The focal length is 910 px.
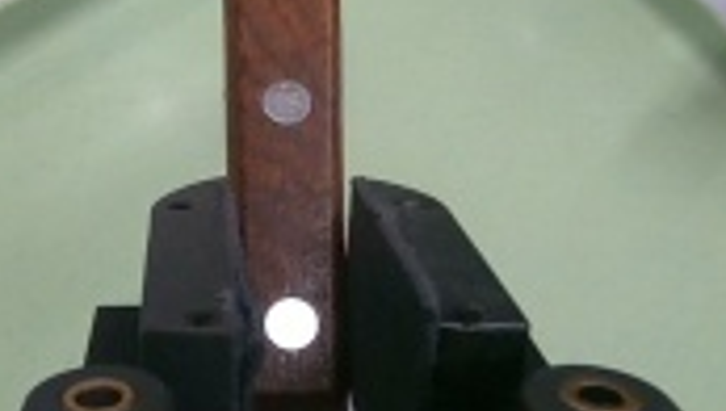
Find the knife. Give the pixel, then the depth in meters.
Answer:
[283,60], 0.103 meters

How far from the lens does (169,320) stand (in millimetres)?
74

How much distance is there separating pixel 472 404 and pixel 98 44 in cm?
14.4

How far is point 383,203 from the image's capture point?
0.10 meters

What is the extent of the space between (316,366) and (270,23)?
0.128 ft

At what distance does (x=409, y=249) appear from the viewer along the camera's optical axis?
0.09 meters

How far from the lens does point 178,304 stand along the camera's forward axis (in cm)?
7.6

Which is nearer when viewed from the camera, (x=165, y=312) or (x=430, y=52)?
(x=165, y=312)

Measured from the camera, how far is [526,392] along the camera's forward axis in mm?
75

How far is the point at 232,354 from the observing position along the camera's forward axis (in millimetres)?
73

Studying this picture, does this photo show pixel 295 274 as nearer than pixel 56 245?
Yes

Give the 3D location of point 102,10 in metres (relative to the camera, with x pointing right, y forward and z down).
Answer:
(-0.058, 0.199, -0.044)

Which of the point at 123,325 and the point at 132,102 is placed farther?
the point at 132,102

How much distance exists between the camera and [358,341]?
0.309ft

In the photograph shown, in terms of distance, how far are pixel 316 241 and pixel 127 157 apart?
0.10 metres

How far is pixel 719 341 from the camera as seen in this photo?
256 mm

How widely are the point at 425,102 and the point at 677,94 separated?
105mm

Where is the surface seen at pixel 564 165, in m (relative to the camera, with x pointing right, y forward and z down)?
(0.052, 0.260, -0.010)
